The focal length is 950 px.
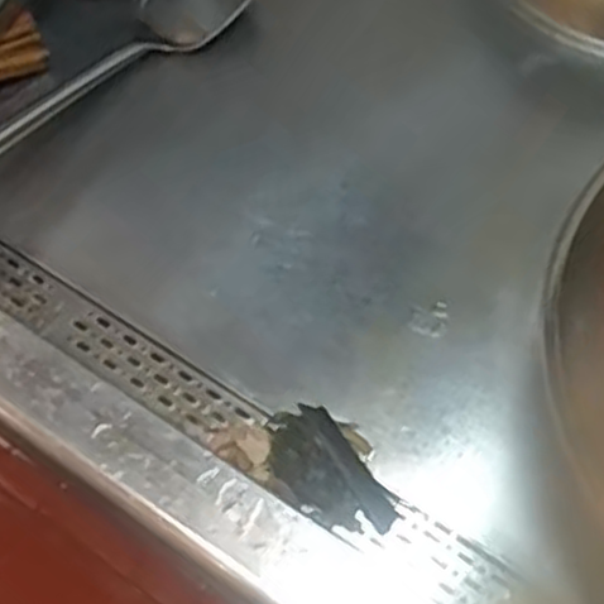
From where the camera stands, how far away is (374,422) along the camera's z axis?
75.8 centimetres

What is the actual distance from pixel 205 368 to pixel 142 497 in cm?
15.0

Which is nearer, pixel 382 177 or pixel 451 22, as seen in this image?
pixel 382 177

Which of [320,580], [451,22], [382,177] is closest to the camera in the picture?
[320,580]

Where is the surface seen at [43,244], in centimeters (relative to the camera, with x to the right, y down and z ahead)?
(-23.6, -5.1, 86.3)

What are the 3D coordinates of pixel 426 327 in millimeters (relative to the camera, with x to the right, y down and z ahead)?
(102, 23, 801)

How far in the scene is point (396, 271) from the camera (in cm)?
83.3

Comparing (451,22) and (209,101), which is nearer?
(209,101)

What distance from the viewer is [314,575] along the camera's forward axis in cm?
65.1

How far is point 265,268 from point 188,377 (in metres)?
0.122

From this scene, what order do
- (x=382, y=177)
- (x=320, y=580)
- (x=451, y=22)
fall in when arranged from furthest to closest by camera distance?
(x=451, y=22) → (x=382, y=177) → (x=320, y=580)

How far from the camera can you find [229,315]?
2.680 ft

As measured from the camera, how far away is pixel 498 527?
0.732 metres

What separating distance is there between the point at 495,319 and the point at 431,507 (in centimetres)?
17.2

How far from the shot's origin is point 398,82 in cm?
97.5

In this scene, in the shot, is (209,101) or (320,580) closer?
(320,580)

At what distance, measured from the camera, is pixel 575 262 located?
80.2cm

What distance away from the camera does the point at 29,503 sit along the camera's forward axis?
1.460 meters

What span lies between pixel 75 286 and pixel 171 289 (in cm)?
8.5

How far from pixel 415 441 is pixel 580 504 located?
132 millimetres

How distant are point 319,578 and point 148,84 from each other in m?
0.511

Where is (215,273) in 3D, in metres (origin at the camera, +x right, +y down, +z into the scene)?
(-0.077, -0.024, 0.839)

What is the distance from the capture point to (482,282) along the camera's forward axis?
82.7cm
